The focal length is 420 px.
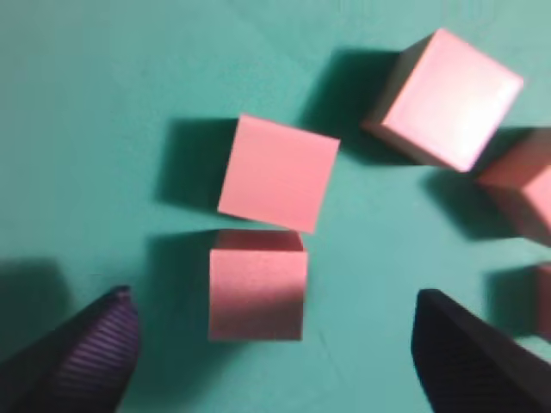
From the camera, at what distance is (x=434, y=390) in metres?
0.105

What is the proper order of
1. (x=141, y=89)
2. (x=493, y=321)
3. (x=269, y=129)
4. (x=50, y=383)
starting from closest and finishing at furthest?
(x=50, y=383)
(x=269, y=129)
(x=141, y=89)
(x=493, y=321)

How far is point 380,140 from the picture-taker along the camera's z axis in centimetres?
15.7

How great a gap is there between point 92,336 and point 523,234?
150 millimetres

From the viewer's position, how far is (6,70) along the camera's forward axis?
149 mm

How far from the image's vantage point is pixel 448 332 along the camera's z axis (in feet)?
0.319

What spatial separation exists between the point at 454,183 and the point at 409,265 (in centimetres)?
3.6

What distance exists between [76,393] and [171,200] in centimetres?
8.0

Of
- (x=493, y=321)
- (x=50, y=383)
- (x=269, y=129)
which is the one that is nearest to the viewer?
(x=50, y=383)

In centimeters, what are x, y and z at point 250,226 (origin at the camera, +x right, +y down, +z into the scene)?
(-1.0, 1.4, 16.0)

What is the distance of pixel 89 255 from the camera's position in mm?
159

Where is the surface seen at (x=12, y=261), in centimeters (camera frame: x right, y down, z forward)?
(-9.8, 2.6, 15.8)

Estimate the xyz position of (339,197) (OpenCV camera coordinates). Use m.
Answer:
(0.024, 0.002, 0.160)

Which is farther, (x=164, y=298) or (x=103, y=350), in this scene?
(x=164, y=298)

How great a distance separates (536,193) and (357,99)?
6.5 centimetres

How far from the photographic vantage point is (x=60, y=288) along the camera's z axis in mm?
160

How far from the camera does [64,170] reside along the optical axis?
15.4cm

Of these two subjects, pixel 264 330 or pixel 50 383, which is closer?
pixel 50 383

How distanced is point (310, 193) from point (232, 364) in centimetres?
8.4

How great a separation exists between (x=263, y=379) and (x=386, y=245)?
73 mm

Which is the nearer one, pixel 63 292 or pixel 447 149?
pixel 447 149

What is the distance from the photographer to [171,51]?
14.9cm

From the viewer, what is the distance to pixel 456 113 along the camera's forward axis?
0.415 ft
